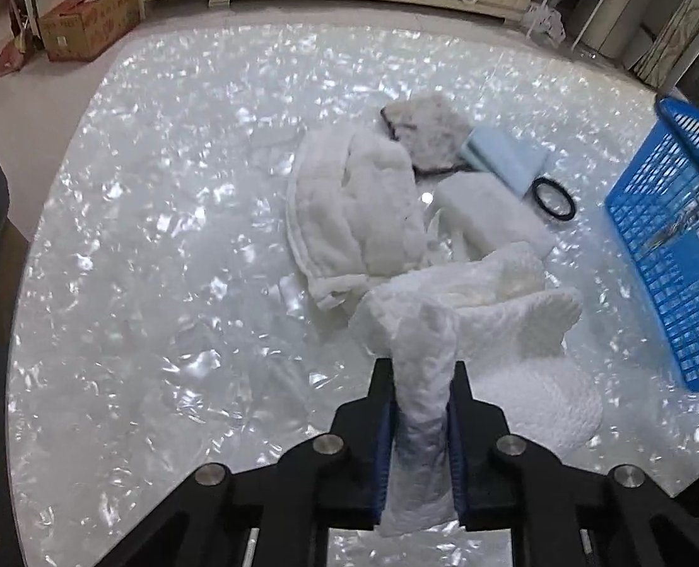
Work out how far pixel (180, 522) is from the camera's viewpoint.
2.3 inches, roughly.
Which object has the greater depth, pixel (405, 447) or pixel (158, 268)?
It's pixel (158, 268).
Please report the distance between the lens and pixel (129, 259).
About 9.4 inches.
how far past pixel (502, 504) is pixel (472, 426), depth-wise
Close to 0.9 inches.
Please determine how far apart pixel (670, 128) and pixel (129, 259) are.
My estimate is 16.0 inches.
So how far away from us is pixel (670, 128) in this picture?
It's 7.8 inches away.
